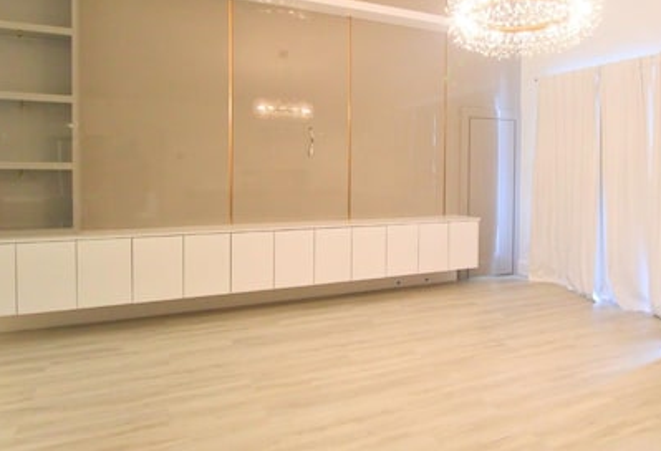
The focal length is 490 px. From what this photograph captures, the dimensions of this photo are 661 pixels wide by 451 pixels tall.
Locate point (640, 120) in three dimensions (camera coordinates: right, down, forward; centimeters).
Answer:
(325, -110, 464)

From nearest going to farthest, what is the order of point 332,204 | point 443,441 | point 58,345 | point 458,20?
point 443,441 → point 458,20 → point 58,345 → point 332,204

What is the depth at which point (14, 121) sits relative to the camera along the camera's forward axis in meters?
4.74

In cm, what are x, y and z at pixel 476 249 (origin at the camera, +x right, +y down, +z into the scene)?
(187, 30, 605)

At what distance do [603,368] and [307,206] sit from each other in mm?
3431

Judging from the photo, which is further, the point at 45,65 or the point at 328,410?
the point at 45,65

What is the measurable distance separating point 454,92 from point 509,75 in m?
0.91

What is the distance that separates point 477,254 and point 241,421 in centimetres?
402

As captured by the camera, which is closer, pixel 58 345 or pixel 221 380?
pixel 221 380

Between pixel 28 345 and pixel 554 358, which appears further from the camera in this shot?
pixel 28 345

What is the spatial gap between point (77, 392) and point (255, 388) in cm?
117

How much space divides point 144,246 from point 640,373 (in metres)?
4.25

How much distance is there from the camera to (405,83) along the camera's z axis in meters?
5.97

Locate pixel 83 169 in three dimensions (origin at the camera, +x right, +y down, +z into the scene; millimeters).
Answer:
(-2234, -539, 4952)

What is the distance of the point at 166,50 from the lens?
506 cm

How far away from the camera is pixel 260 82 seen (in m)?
5.40

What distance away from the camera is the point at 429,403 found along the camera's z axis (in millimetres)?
3177

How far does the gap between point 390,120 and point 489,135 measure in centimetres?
148

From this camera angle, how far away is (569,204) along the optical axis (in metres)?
5.71

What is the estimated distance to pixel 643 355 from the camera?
12.1 ft

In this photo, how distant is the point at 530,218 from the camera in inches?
251

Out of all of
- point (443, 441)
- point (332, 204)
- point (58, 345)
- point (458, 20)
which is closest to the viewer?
point (443, 441)

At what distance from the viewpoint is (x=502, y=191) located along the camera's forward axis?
649 centimetres
